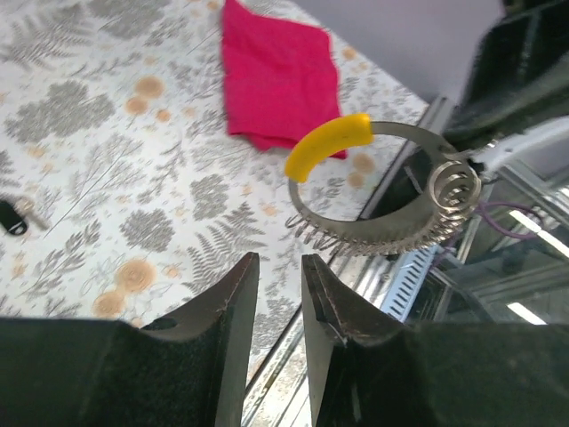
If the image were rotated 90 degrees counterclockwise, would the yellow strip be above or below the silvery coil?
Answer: Below
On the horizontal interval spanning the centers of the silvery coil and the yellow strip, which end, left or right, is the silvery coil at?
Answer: Right
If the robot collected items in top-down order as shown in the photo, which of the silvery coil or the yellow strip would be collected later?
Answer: The silvery coil
